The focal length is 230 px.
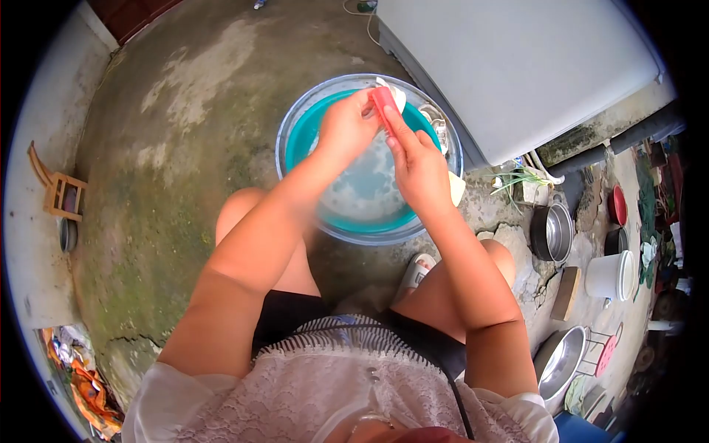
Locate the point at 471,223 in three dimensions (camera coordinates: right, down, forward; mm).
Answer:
(500, 16, 847)

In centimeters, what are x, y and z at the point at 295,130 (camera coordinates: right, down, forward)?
(-12.4, -20.0, 47.3)

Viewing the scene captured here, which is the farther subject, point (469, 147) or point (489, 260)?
point (469, 147)

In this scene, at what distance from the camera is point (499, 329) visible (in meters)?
0.263

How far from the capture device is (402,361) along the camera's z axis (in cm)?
23.5

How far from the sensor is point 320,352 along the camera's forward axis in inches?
9.10

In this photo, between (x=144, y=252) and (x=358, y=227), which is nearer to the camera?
(x=358, y=227)

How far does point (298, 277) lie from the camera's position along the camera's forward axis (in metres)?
0.387

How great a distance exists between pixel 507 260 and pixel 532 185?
783 mm

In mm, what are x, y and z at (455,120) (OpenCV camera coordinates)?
(413, -389, 764)

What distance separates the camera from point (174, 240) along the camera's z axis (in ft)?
2.441

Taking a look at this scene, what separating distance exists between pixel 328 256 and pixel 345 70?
847mm

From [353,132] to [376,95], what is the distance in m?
0.071

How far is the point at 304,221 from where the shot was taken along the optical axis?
0.980 ft

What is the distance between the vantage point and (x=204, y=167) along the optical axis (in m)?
0.807

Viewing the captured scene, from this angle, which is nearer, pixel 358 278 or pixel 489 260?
pixel 489 260

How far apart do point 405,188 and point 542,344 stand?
4.673 feet

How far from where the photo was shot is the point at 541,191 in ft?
2.714

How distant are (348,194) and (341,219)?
2.46 inches

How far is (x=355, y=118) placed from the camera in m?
0.279

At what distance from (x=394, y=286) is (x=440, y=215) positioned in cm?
54.5

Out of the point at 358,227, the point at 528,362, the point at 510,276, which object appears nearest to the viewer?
the point at 528,362

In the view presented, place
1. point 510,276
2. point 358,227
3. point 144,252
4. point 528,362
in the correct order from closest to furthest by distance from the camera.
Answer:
1. point 528,362
2. point 510,276
3. point 358,227
4. point 144,252
